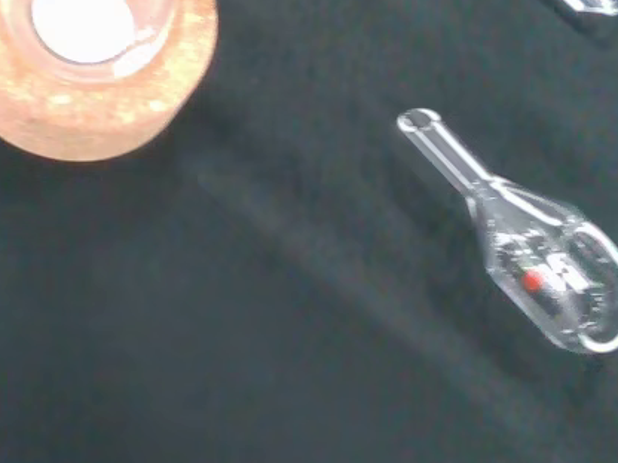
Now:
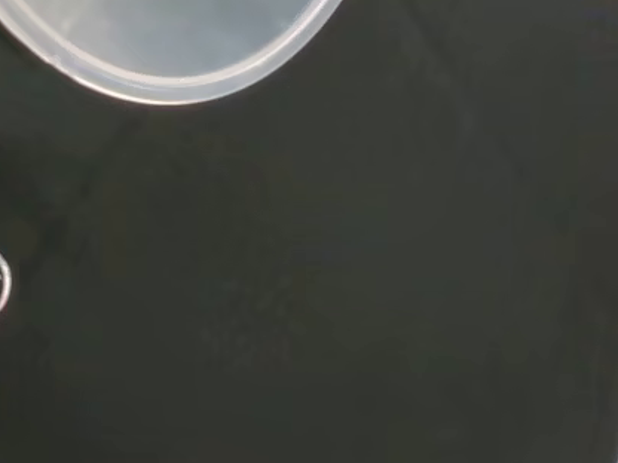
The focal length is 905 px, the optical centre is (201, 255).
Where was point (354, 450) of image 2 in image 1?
out of view
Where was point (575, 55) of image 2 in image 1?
out of view
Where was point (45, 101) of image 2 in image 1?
out of view
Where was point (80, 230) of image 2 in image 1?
out of view
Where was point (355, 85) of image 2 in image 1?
out of view
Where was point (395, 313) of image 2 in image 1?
out of view
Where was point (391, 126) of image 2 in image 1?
out of view
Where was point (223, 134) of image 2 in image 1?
out of view
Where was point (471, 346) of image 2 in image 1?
out of view
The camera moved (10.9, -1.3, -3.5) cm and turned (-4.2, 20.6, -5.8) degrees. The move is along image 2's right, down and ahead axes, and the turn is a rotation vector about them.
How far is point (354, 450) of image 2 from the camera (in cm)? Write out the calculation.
Match in image 1: out of view, so can't triangulate
Estimated depth ≈ 53.2 cm
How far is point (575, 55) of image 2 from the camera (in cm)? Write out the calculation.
Match in image 1: out of view, so can't triangulate
Estimated depth ≈ 75.8 cm
